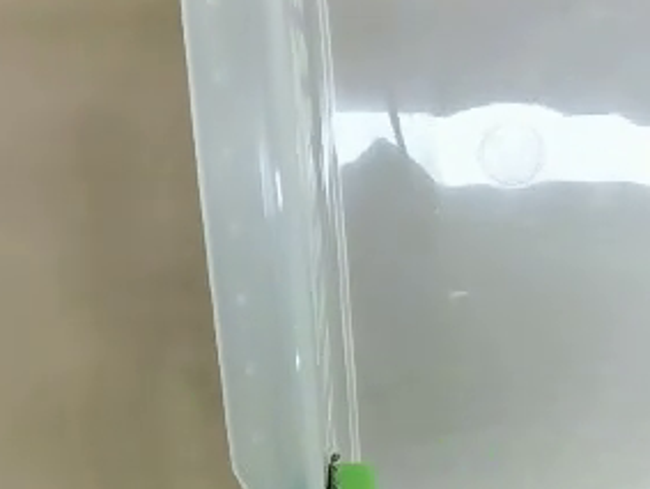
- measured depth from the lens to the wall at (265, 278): 115 millimetres
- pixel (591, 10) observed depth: 186 millimetres
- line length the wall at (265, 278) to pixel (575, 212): 108 millimetres
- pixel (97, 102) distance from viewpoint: 188 millimetres
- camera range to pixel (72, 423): 206 millimetres
